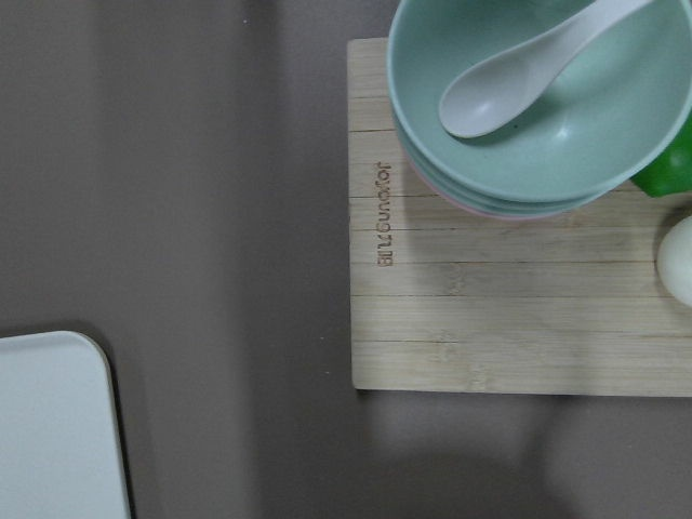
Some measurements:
[INFO] point (625, 360) depth from viewpoint: 31.8cm
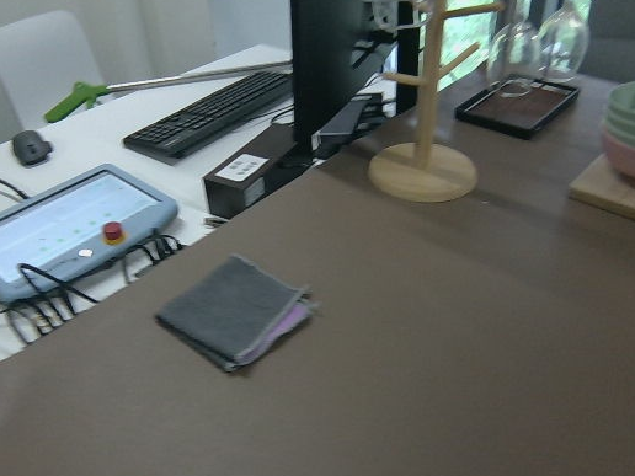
[INFO] point (31, 278) depth from viewpoint: 72.1cm
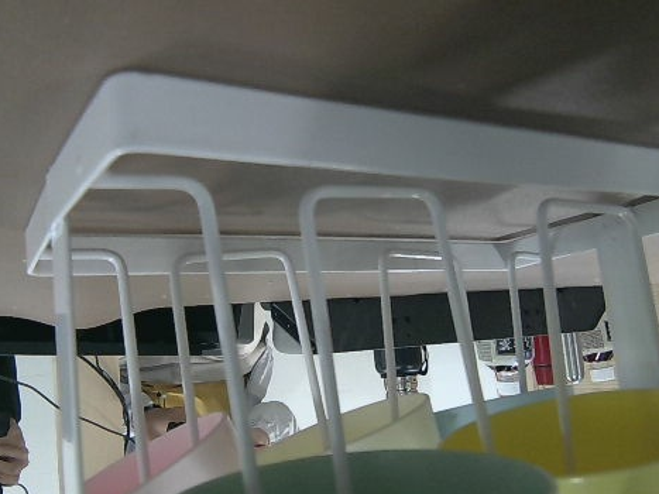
[INFO] point (600, 3) depth from viewpoint: 10.9cm
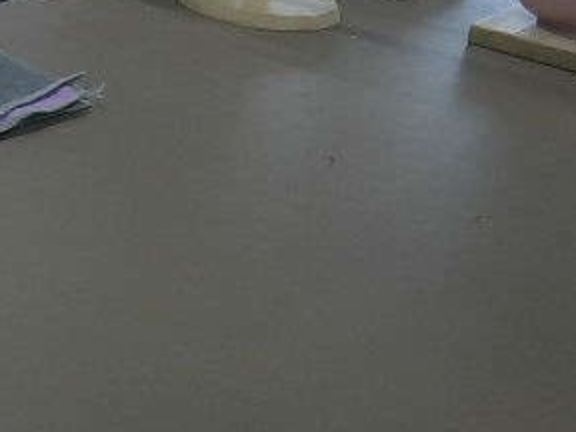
[INFO] point (505, 413) depth from viewpoint: 35.4cm
